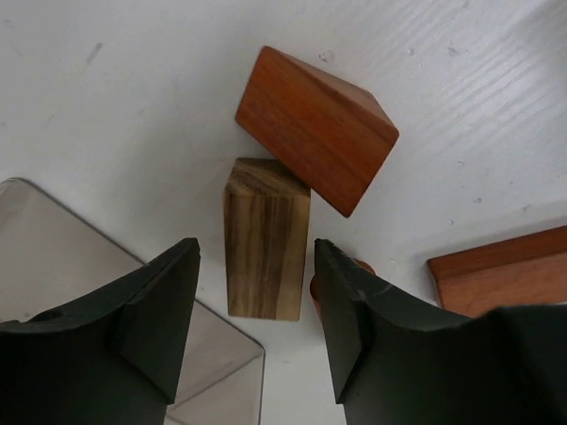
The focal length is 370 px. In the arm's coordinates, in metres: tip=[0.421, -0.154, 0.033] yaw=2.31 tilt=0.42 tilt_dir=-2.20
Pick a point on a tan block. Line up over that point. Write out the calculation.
Tan block: at (266, 238)
Spot straight below the gripper: (253, 246)
Gap right in the image ≈ 0.006 m
Gap up in the image ≈ 0.013 m
Image right, in the arm's axes = (cos(yaw), sin(yaw)) = (cos(2.31), sin(2.31)) = (-0.674, 0.739)
Image up, in the arm's axes = (-sin(yaw), cos(yaw)) = (-0.739, -0.674)
Move = gap right × image right + gap up × image up = 0.006 × (-0.674, 0.739) + 0.013 × (-0.739, -0.674) = (-0.014, -0.004) m
Goal = tip + move = (0.421, -0.154) + (-0.014, -0.004) = (0.407, -0.158) m
Length of the move = √((-0.014)² + (-0.004)²) = 0.015 m
Lined up before moving (within 0.02 m)? 0.015 < 0.02, so yes
